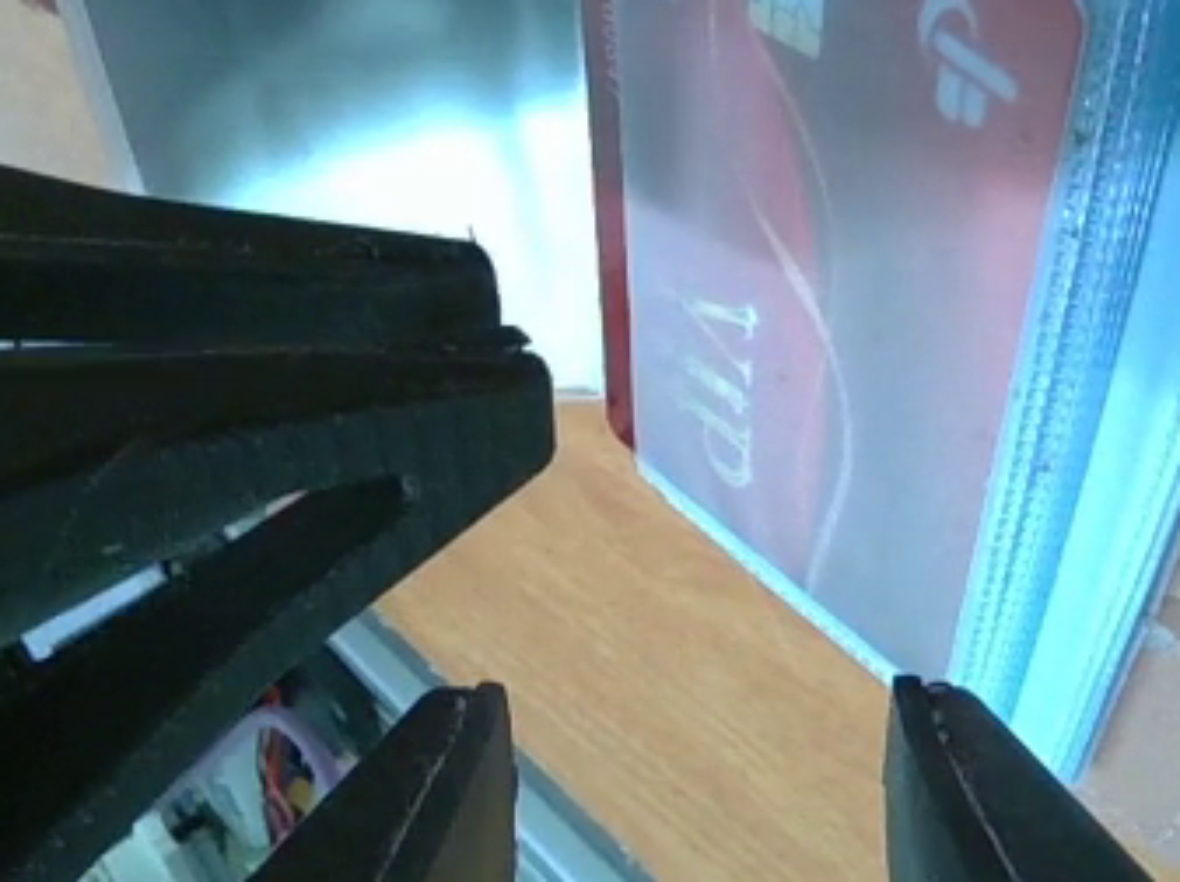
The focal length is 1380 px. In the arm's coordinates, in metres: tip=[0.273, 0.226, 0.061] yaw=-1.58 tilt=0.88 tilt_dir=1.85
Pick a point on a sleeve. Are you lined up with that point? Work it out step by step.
Sleeve: at (845, 243)
Where the gripper would land if it went straight down: (1074, 474)
Gap right in the image ~ -0.024 m
Gap up in the image ~ 0.012 m
Image right, in the arm's axes = (cos(yaw), sin(yaw)) = (cos(-1.58), sin(-1.58)) = (-0.009, -1.000)
Image up, in the arm's axes = (-sin(yaw), cos(yaw)) = (1.000, -0.009)
Move = gap right * image right + gap up * image up = -0.024 * (-0.009, -1.000) + 0.012 * (1.000, -0.009) = (0.012, 0.024) m
Goal = tip + move = (0.273, 0.226) + (0.012, 0.024) = (0.285, 0.250) m
Length of the move = sqrt(0.012**2 + 0.024**2) = 0.027 m
Lined up (within 0.02 m)? 0.027 >= 0.02, so no
